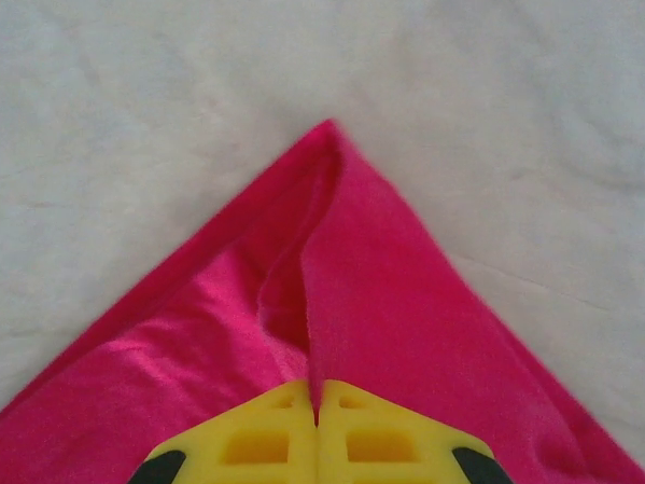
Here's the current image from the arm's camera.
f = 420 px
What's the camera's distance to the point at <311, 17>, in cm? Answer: Approx. 17.7 centimeters.
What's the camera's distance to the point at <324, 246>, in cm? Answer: Approx. 17.7 centimeters.
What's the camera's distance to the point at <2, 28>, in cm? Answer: Approx. 15.0 centimeters.
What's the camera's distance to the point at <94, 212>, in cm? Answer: Approx. 16.1 centimeters.
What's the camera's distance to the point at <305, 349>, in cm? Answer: Approx. 16.7 centimeters.
